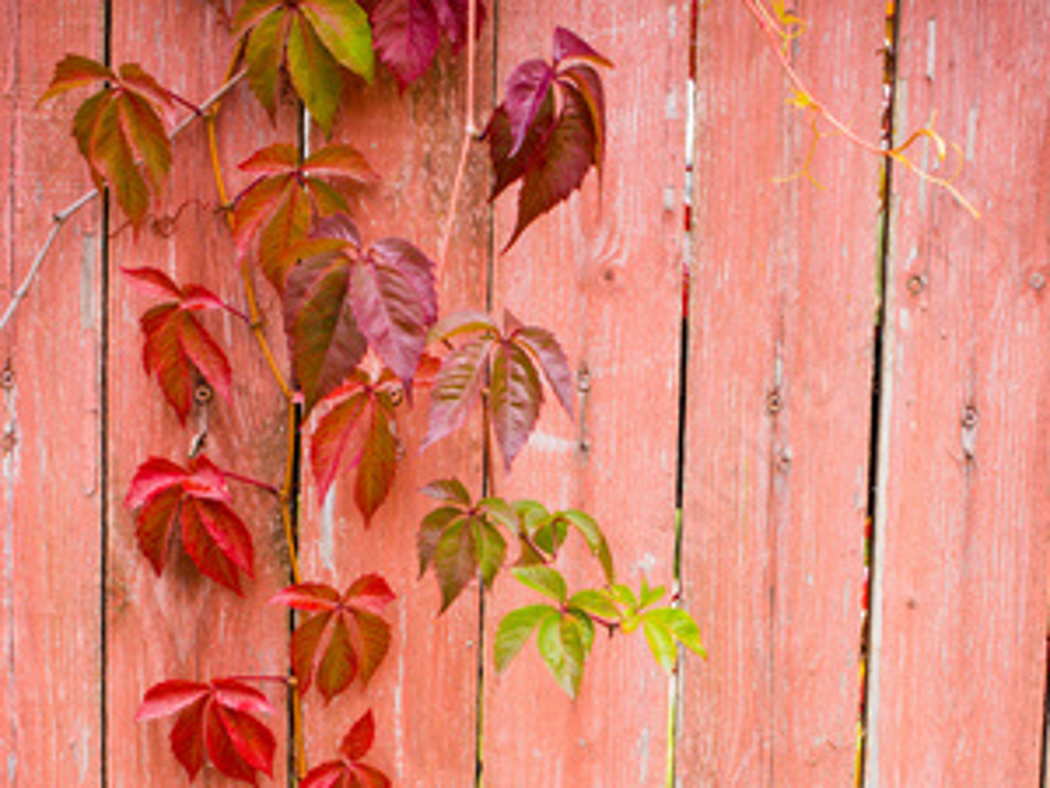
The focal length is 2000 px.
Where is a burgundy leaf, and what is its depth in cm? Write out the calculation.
Location: (180, 341)
Edge pixels: (159, 271), (187, 415)
Size in pixels = √((187 − 159)² + (415 − 271)²) = 147 px
Physical size ≈ 10.0 cm
Depth = focal length × physical size ÷ size in pixels = 2000 × 10.0 ÷ 147 = 136.1 cm
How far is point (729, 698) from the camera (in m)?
1.452
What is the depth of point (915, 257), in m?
1.426
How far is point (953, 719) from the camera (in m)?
1.463
